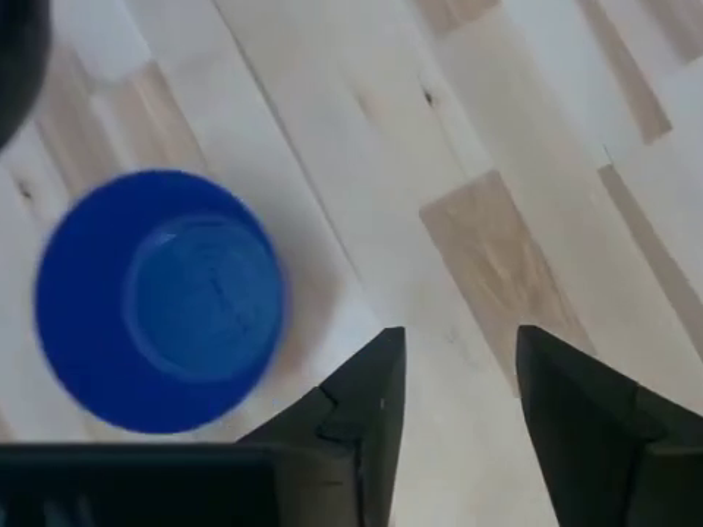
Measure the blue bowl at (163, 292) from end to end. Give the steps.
True size ≈ 12.3 cm
Edges: (98, 189), (221, 415)
Apparent size = sqrt((221 - 98)^2 + (415 - 189)^2) = 257 px
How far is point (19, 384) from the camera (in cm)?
27.4
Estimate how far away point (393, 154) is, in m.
0.258
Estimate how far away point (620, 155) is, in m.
0.247
